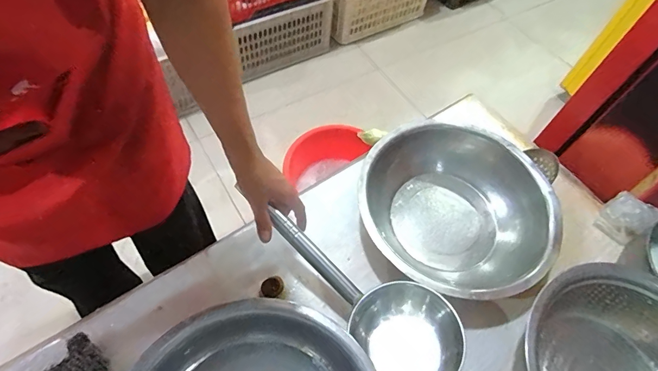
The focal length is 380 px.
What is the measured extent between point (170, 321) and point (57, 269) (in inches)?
10.29

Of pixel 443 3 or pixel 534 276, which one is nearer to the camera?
pixel 534 276

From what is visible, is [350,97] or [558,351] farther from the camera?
[350,97]

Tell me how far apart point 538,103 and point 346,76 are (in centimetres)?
82.9

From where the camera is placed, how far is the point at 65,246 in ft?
1.916

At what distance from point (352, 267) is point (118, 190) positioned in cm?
36.8

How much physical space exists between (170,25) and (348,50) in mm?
1378

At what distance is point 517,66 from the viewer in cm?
174.1

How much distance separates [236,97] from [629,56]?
125.1cm

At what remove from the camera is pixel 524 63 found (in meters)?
1.731

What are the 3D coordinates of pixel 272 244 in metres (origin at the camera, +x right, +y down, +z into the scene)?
(-0.092, 0.097, 0.630)

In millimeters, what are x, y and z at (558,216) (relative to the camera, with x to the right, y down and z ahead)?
(360, 49, 603)

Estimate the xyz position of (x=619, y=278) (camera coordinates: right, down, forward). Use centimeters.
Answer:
(41.6, 13.4, 55.2)

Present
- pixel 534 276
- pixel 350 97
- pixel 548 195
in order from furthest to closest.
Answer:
pixel 350 97
pixel 548 195
pixel 534 276

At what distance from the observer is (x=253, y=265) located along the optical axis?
608 mm

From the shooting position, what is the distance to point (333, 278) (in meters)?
0.535

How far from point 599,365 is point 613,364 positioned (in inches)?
1.10

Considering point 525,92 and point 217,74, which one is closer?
point 217,74

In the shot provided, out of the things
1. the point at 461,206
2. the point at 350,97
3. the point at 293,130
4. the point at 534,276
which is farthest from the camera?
the point at 350,97

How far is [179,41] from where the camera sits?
38.2cm

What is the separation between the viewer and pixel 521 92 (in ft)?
5.493

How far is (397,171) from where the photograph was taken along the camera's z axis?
69.9 cm

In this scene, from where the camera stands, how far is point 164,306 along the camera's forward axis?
1.877ft
